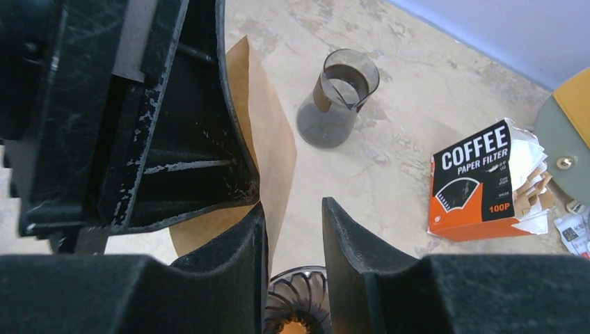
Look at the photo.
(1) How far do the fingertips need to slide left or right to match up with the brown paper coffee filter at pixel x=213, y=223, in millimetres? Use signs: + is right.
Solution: -42
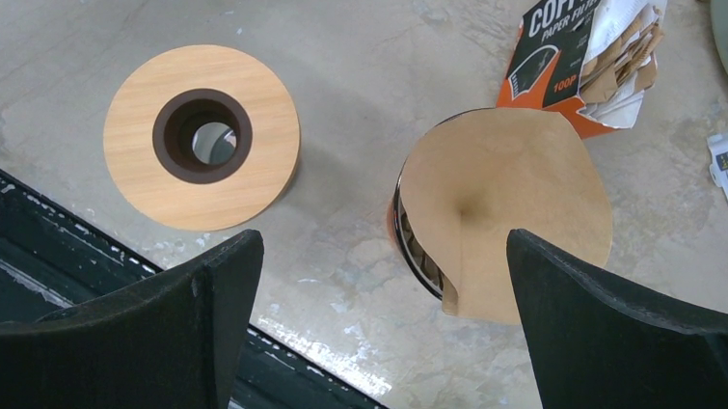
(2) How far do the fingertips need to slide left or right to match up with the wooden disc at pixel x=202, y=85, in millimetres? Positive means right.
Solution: -116
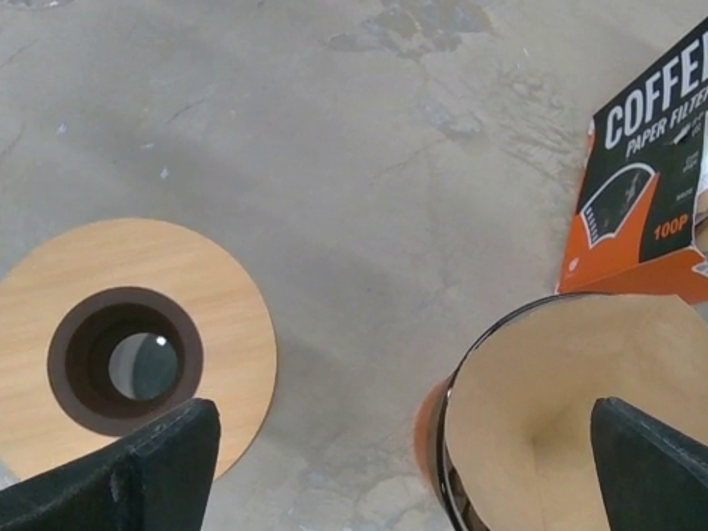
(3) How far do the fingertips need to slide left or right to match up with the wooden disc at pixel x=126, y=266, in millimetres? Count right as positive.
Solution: -115
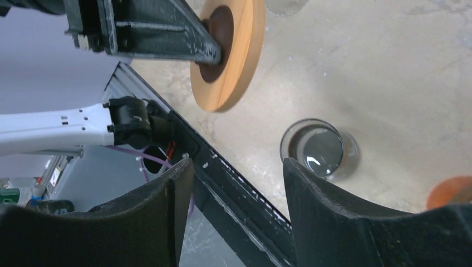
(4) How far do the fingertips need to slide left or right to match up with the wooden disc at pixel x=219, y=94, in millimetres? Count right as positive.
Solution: -16
